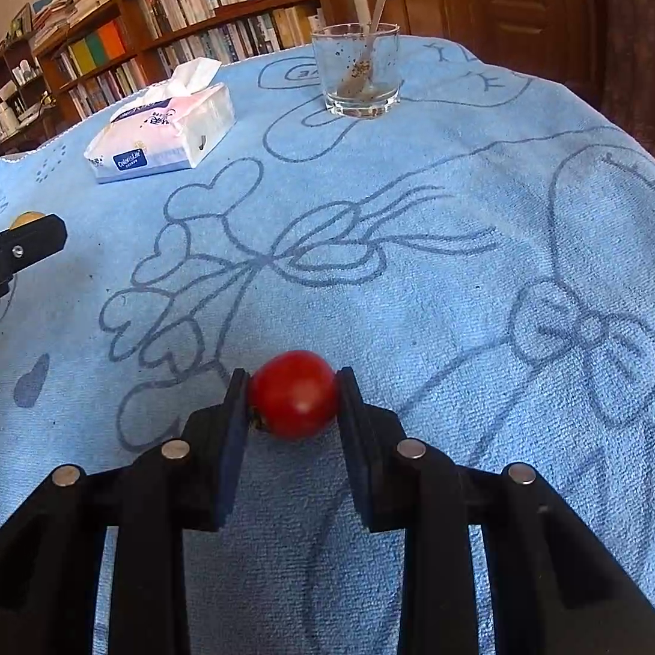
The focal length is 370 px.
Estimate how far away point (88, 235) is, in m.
0.26
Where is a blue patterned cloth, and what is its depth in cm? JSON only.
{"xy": [518, 285], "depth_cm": 13.9}
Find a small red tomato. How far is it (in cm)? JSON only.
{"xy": [294, 388], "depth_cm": 10.5}
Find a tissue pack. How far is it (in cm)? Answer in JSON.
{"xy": [170, 133], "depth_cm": 26.3}
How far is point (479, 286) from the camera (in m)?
0.15
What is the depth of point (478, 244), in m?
0.16
